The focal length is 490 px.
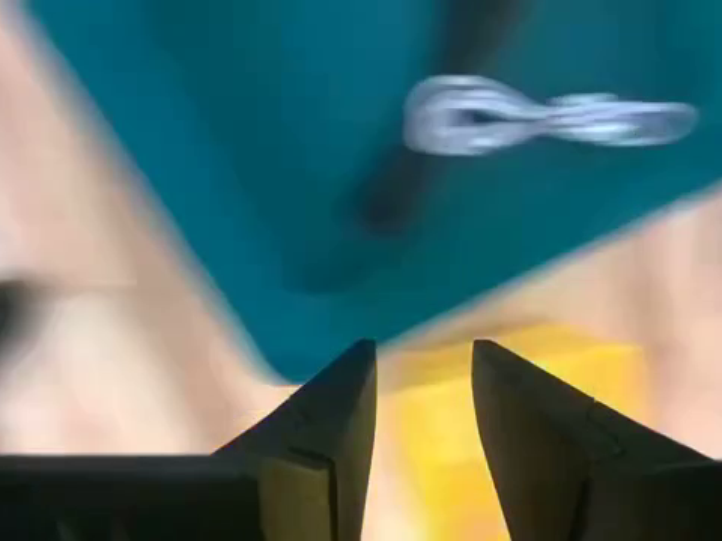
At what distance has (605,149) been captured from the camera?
23.9cm

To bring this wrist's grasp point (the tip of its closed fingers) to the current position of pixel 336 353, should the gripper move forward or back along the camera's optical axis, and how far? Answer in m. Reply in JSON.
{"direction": "forward", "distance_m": 0.109}

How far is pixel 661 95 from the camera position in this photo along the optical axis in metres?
0.232

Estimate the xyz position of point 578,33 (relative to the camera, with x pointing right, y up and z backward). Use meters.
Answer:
(0.101, 0.110, -0.223)

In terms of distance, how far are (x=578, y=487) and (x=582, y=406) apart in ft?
0.050

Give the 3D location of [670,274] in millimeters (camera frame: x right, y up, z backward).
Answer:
(173, -2, -265)

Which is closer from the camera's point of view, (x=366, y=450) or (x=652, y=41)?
(x=366, y=450)

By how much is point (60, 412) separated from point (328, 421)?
0.280 metres

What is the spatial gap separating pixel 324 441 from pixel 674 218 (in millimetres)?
263

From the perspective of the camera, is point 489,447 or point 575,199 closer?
point 489,447

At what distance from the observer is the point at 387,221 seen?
0.251 metres

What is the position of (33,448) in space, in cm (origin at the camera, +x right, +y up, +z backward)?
(-19.2, -10.5, -29.1)

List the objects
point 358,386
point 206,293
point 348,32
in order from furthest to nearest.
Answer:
point 206,293
point 348,32
point 358,386

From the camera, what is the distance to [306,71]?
0.745ft

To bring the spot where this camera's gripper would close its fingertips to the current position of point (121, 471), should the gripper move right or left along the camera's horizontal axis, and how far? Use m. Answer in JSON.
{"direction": "left", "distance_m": 0.032}

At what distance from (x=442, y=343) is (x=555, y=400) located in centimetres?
19.7

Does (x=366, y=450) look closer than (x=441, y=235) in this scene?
Yes

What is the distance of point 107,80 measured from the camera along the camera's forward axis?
8.89 inches

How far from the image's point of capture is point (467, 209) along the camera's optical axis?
0.250 metres

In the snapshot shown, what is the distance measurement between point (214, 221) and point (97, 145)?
6.4 centimetres

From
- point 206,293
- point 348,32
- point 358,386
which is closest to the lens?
point 358,386

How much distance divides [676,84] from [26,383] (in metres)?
0.376

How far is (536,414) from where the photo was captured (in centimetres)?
7.1

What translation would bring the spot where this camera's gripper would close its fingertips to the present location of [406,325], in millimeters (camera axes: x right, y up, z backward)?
(5, -4, -101)

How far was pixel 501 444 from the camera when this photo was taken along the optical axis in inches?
3.38

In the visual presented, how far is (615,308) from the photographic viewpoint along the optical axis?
271 millimetres

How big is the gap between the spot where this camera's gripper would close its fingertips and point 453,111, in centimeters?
14.9
